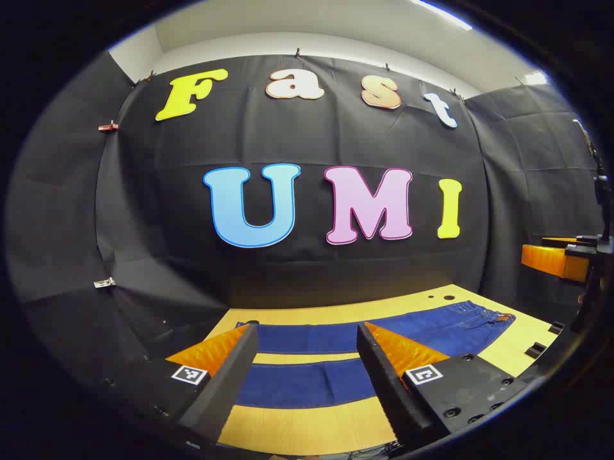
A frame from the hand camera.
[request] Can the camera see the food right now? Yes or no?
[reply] No.
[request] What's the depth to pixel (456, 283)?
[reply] ~83.5 cm.
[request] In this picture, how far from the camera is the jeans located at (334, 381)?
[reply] ~36.3 cm.
